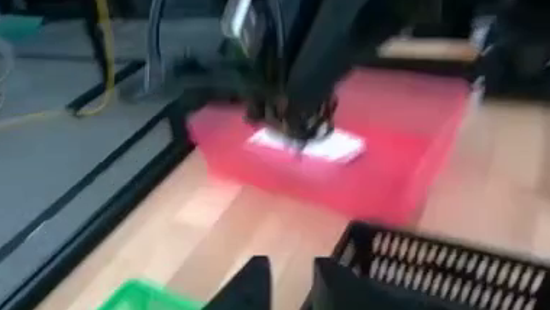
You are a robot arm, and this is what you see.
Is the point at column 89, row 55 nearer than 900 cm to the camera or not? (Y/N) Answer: Y.
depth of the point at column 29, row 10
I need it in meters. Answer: About 4.548 m.
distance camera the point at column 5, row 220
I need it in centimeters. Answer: About 192.3 cm.
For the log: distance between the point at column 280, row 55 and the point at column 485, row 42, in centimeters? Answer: About 55.4 cm.
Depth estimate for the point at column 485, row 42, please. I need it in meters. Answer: About 0.651 m.
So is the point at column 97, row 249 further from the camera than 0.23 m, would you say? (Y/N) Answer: Y.
